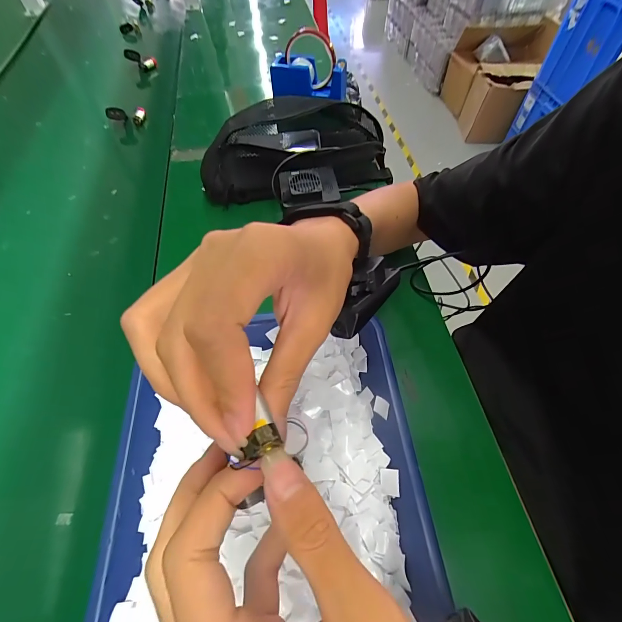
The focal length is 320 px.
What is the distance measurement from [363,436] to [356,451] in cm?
1.9

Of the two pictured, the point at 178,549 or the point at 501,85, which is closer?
the point at 178,549

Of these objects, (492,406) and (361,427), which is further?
(492,406)

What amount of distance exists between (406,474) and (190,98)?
79.8 centimetres

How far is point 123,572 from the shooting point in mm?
242

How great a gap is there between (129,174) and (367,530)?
66.4 centimetres

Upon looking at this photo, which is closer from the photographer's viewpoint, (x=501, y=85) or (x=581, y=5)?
(x=581, y=5)

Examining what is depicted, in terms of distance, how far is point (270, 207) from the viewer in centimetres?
50.4

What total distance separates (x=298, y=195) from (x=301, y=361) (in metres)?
0.32

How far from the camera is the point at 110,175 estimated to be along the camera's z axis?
0.56 m

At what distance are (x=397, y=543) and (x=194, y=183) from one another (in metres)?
0.53

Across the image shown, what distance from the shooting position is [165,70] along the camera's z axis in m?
0.76

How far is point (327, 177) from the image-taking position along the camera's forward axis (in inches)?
17.80

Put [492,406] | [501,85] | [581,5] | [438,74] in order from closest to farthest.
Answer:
[492,406] → [581,5] → [501,85] → [438,74]

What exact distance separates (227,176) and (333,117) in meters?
0.23

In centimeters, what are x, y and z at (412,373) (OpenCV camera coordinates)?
(14.9, 9.2, 47.5)

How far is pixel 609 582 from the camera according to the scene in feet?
0.72

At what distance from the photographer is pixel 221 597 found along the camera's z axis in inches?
4.06

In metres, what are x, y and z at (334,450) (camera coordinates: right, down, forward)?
(0.021, 0.125, 0.288)

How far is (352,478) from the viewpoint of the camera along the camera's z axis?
0.27 meters

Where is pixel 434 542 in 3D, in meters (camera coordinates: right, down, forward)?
(0.090, 0.167, 0.234)

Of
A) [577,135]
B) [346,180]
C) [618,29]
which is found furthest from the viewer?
[618,29]

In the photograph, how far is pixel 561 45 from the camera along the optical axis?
1.36 meters
